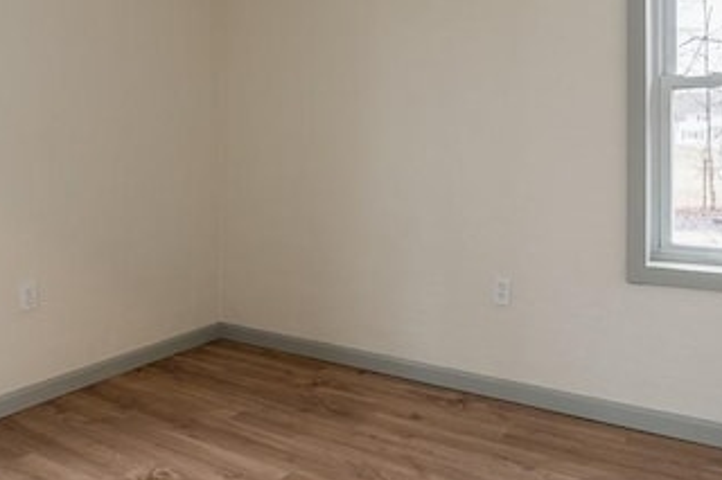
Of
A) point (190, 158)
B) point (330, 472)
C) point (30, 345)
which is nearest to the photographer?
point (330, 472)

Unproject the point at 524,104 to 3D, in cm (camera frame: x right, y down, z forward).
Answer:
(73, -62, 301)

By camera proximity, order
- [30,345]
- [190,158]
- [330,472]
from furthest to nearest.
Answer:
[190,158]
[30,345]
[330,472]

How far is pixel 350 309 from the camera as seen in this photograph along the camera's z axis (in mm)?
3620

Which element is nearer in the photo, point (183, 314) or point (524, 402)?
point (524, 402)

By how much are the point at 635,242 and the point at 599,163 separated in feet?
1.16

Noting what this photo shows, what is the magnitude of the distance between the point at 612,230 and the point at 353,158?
4.30ft

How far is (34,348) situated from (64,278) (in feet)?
1.09

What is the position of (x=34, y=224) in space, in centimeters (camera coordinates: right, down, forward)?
(-148, -8, 295)

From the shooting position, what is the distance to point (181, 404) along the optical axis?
3106 mm

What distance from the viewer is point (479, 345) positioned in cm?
327

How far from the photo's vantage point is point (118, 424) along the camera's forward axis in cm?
288

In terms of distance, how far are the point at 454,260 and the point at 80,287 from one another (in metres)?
1.81

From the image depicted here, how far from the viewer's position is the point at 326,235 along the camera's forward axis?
365 cm

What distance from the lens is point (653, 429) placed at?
2.93m

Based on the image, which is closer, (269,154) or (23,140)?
(23,140)

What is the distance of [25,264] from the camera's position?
9.64 ft

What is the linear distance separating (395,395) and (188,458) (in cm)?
105

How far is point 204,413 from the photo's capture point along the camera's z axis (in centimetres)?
302

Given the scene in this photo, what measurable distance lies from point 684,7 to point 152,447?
2805 millimetres

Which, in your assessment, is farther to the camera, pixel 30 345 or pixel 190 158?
pixel 190 158

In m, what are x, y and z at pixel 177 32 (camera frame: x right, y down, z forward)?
(-1.03, -1.16, 3.56)

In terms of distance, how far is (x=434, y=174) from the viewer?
3.28m
